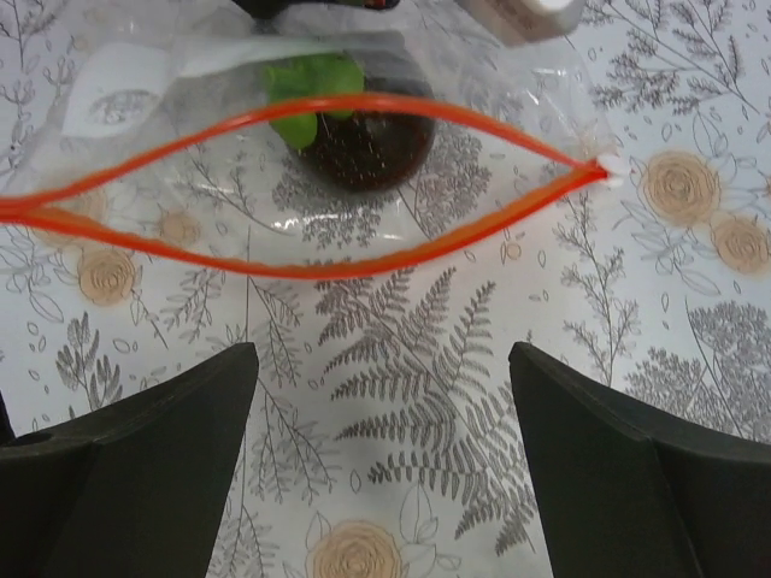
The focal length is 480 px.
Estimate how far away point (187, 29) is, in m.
0.247
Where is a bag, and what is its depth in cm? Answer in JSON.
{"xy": [330, 141], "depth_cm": 18.0}
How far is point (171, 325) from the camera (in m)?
0.219
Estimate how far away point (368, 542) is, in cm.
20.4
